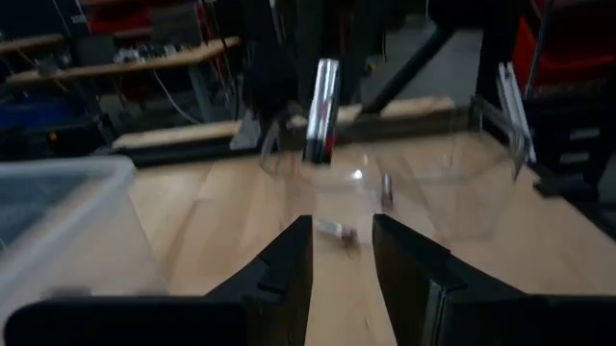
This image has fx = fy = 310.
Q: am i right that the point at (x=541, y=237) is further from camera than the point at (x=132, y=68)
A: no
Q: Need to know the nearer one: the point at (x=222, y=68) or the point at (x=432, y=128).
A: point at (x=432, y=128)
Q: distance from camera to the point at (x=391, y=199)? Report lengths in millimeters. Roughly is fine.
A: 403
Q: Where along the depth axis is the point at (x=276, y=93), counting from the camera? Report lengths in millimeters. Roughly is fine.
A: 498
